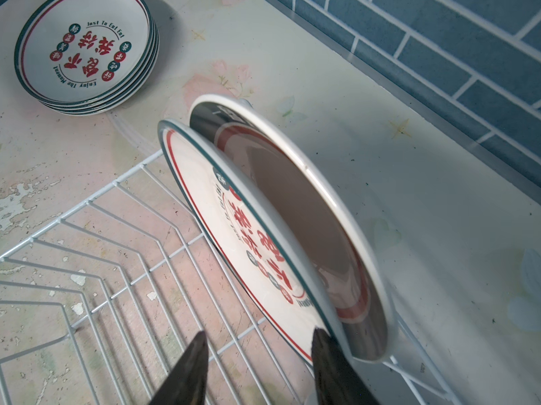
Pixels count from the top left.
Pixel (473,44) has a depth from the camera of 11 inches.
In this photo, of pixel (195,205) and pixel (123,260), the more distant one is pixel (123,260).
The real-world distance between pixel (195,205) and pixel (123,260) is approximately 6 inches.
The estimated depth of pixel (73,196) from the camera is 12 inches.
